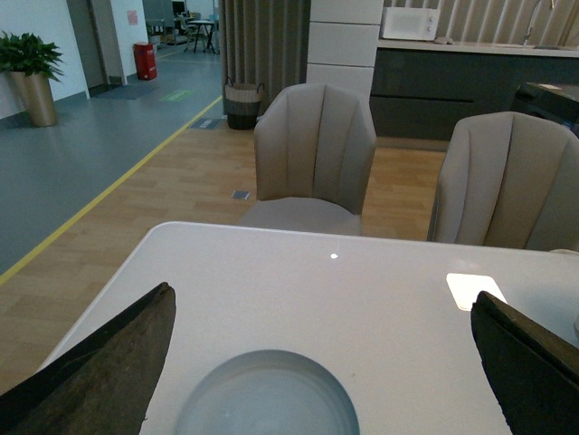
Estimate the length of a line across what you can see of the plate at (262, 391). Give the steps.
Real size ≈ 18.2 cm
Edge pixels: (193, 392), (346, 392)
Apparent size = 346 − 193 = 153 px
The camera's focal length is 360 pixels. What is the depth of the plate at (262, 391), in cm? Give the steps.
Distance = focal length × real size / apparent size = 360 × 18.2 / 153 = 42.8 cm
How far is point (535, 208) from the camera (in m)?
0.97
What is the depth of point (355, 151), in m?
1.09
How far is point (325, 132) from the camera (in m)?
1.11
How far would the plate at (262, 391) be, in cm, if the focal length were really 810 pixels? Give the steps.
Distance = focal length × real size / apparent size = 810 × 18.2 / 153 = 96.4 cm
